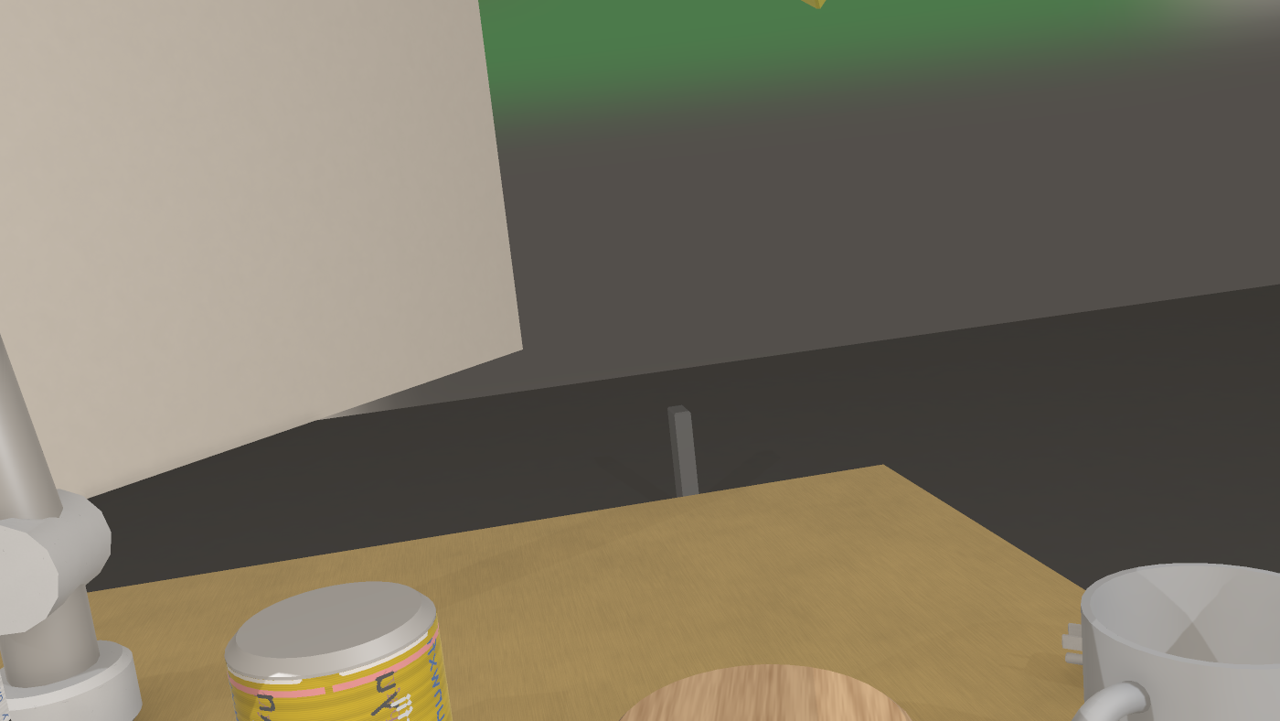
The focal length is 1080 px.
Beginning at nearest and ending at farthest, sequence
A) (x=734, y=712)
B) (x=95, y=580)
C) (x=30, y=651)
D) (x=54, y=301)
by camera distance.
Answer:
1. (x=734, y=712)
2. (x=30, y=651)
3. (x=95, y=580)
4. (x=54, y=301)

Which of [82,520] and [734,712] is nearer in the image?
[734,712]

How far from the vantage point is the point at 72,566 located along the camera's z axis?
527 mm

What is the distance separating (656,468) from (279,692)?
2.980 meters

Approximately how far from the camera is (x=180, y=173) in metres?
3.980

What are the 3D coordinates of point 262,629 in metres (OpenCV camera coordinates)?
(-0.119, 0.085, 0.344)

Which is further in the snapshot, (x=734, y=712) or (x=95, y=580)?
(x=95, y=580)

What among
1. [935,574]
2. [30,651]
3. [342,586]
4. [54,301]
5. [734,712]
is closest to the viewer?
[734,712]

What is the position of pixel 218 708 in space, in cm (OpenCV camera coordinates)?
(-21.9, 18.1, 56.4)

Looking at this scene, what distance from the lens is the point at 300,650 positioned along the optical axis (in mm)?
325

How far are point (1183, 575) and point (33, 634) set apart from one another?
514mm

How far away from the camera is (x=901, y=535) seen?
70.2 cm

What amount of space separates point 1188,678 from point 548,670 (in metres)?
0.324

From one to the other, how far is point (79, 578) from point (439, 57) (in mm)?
4999

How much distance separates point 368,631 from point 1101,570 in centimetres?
215.5

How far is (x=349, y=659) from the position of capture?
1.052ft

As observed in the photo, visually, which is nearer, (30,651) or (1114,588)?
(1114,588)

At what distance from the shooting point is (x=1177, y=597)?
406 mm

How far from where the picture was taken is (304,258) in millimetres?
4494

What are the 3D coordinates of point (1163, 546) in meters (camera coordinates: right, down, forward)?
(1.103, 0.392, 2.285)

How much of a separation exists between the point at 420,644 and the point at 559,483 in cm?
291.5

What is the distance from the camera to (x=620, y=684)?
0.542 metres

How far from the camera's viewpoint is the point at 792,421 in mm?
3666
